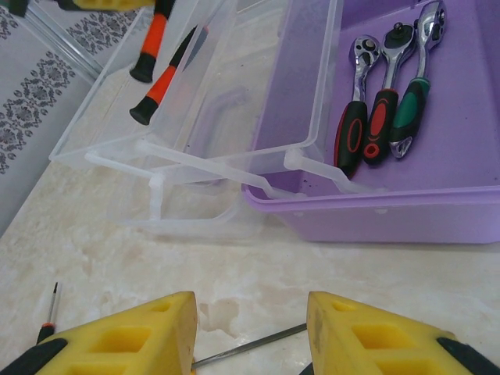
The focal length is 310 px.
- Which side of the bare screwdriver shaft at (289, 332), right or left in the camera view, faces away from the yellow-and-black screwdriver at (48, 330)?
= right
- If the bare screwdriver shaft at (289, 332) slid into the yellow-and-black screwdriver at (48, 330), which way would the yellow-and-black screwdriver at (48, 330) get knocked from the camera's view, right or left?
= left
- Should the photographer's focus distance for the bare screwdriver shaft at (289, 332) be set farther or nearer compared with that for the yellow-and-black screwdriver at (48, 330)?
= nearer
